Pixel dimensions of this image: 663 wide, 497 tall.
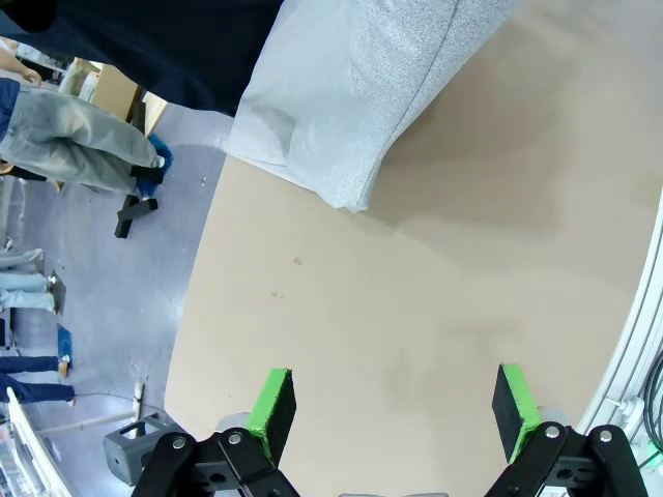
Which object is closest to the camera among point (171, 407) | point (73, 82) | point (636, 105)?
point (636, 105)

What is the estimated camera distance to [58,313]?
2.529 metres

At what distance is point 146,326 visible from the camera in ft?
6.310

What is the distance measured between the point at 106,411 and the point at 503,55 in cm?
291.6

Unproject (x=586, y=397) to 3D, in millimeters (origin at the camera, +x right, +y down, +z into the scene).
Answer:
(282, 158, 320)

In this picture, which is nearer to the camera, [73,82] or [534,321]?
[534,321]

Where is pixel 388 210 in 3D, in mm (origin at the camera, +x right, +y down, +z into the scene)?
(70, -50, 438)

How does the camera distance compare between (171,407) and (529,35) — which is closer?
(529,35)

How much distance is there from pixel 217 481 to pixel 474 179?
1.274 ft

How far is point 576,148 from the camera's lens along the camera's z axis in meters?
0.337

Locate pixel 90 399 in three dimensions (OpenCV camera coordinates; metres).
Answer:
(-1.826, 1.115, 2.292)

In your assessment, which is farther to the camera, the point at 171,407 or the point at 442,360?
the point at 171,407

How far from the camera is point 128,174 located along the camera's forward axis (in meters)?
1.900

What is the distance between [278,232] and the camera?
0.510 m

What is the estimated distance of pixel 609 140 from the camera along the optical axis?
0.317 m

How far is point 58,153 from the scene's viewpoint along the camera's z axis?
149.3cm

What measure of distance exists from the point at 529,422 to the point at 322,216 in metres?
0.407

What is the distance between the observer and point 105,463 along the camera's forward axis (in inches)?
89.02

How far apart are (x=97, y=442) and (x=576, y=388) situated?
3.179 meters

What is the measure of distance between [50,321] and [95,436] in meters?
1.107

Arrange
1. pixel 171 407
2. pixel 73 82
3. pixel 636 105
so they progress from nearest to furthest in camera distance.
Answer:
pixel 636 105 → pixel 171 407 → pixel 73 82

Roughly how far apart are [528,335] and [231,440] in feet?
1.188

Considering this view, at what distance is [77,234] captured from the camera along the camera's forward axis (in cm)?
236.4
